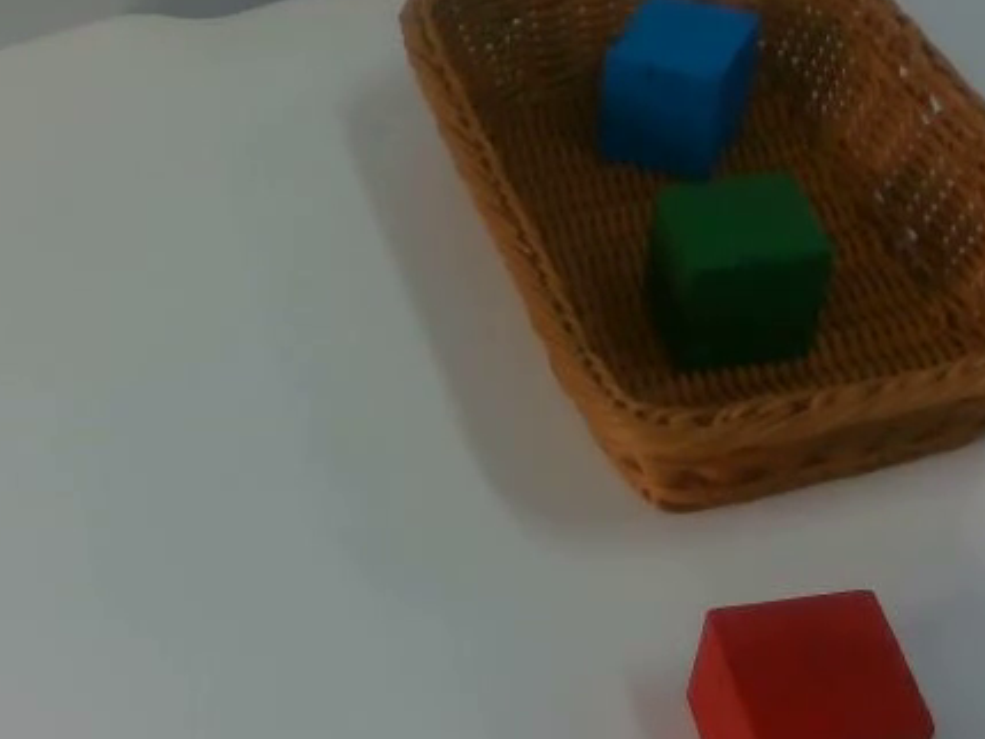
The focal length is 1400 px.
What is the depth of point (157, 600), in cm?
49.4
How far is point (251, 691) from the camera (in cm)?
46.7
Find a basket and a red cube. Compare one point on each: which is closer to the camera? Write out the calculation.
Basket: at (797, 453), depth: about 47.8 cm
Red cube: at (807, 705), depth: about 39.6 cm
Comparison: 39.6 < 47.8
Closer: red cube
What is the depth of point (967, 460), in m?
0.510
